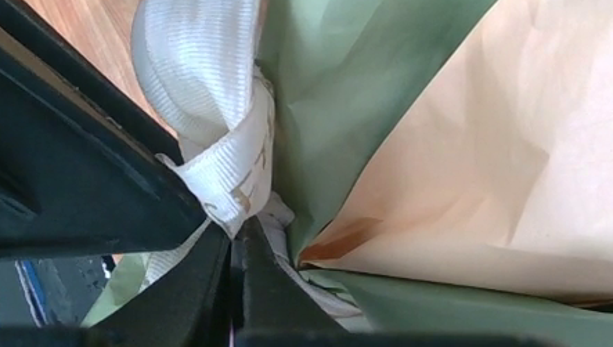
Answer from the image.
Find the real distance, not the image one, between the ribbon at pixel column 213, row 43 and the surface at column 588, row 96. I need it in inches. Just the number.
2.8
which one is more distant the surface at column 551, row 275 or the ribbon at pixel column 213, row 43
ribbon at pixel column 213, row 43
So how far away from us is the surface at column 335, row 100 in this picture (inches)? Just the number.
5.0
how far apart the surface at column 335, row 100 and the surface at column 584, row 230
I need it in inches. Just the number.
2.2
